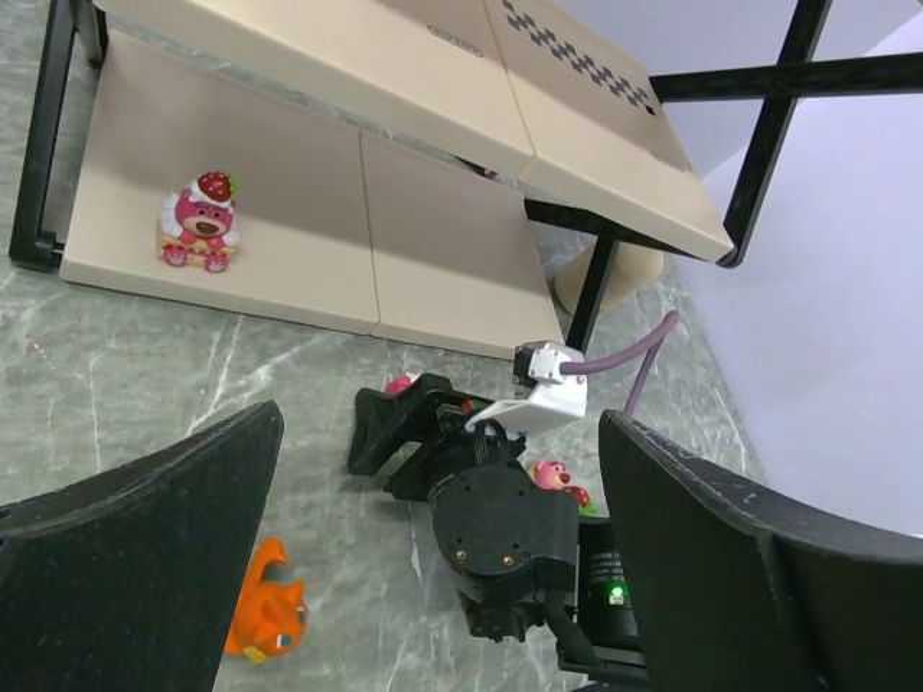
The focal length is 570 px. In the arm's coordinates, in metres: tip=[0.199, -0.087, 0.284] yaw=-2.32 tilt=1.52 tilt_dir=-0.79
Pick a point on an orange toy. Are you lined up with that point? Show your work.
Orange toy: pixel (270, 616)
Going straight down, the gripper lands at: (187, 599)
Offset right in the image ≈ 0.034 m
Offset up in the image ≈ -0.013 m
Image right, in the arm's axes = (cos(yaw), sin(yaw)) = (cos(-2.32), sin(-2.32)) = (-0.681, -0.732)
Image up, in the arm's axes = (-sin(yaw), cos(yaw)) = (0.732, -0.681)
Move = offset right × image right + offset up × image up = 0.034 × (-0.681, -0.732) + (-0.013) × (0.732, -0.681) = (-0.033, -0.016) m
Goal = tip + move = (0.199, -0.087) + (-0.033, -0.016) = (0.166, -0.103) m
Distance to move = √((-0.033)² + (-0.016)²) = 0.037 m
Lined up (within 0.02 m)? 0.037 ≥ 0.02, so no
